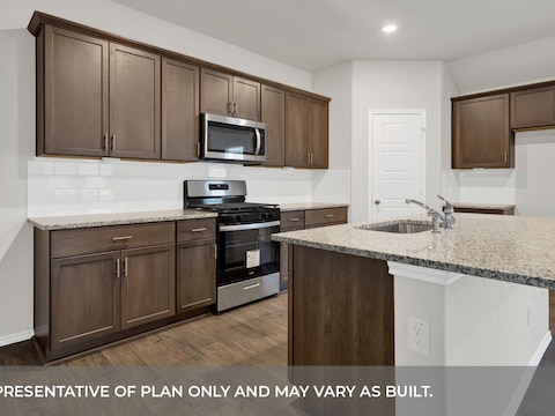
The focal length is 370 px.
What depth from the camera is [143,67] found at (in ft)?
9.56

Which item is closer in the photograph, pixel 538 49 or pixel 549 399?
pixel 549 399

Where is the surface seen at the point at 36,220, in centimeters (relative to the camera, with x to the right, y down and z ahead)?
(-166, 8, 249)

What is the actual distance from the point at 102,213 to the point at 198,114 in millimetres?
1188

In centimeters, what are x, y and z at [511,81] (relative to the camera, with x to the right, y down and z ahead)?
(281, -152, 451)

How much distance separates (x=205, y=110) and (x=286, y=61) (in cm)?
170

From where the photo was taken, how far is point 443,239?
165 centimetres

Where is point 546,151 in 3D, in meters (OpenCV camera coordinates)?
(3.12, -0.65, 4.37)

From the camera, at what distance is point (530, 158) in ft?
14.7

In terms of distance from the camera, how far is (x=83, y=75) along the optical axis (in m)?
2.58

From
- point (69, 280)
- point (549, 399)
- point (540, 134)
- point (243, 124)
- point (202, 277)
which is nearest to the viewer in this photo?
point (549, 399)

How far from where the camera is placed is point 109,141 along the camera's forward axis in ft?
8.95

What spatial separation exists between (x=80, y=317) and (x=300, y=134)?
3.03 metres

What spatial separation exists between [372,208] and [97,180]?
3.07 meters

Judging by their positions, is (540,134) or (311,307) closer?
(311,307)

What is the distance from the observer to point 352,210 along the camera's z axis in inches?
182

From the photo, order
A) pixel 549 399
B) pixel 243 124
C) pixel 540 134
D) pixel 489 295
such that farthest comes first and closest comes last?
pixel 540 134 → pixel 243 124 → pixel 549 399 → pixel 489 295

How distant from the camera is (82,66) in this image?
257 cm

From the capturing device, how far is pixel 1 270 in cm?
253

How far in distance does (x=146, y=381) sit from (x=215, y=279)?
1125 millimetres

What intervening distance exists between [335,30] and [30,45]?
8.75 feet

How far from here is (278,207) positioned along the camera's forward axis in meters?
3.66

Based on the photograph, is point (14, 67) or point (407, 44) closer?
point (14, 67)
